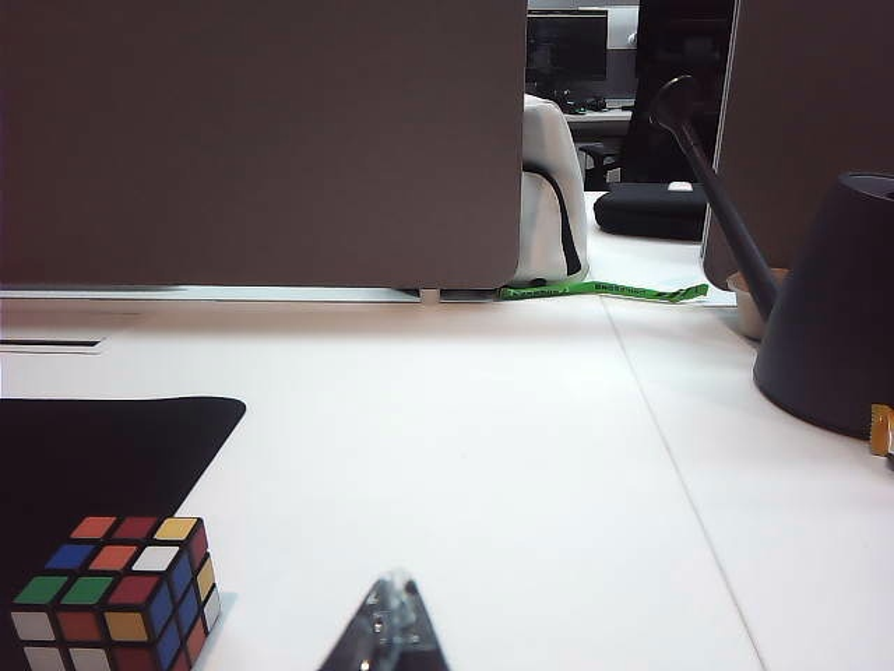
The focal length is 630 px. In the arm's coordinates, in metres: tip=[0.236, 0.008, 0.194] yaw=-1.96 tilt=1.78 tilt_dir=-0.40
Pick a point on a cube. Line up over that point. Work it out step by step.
Cube: at (119, 594)
Going straight down, the gripper lands: below the image
Error right in the image ≈ -0.131 m
Error up in the image ≈ 0.126 m
Image right, in the arm's axes = (cos(yaw), sin(yaw)) = (cos(-1.96), sin(-1.96)) = (-0.379, -0.925)
Image up, in the arm's axes = (-sin(yaw), cos(yaw)) = (0.925, -0.379)
Move = error right × image right + error up × image up = -0.131 × (-0.379, -0.925) + 0.126 × (0.925, -0.379) = (0.166, 0.073) m
Target = tip + move = (0.236, 0.008) + (0.166, 0.073) = (0.402, 0.081) m
Distance to move = √(0.166² + 0.073²) = 0.181 m
Lined up already (within 0.02 m)? 0.181 ≥ 0.02, so no
